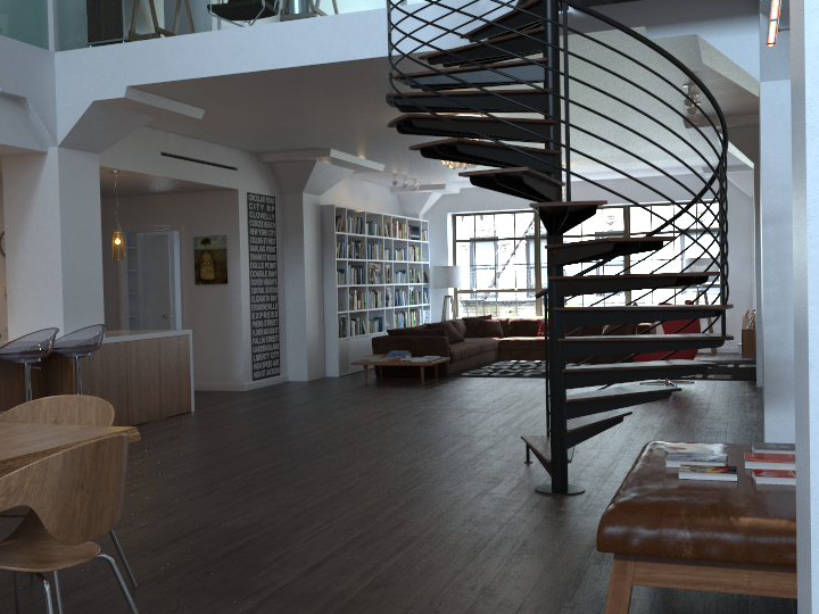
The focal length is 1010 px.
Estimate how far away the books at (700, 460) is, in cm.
442.0
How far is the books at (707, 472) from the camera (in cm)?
415.3
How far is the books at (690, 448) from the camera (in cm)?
473.5
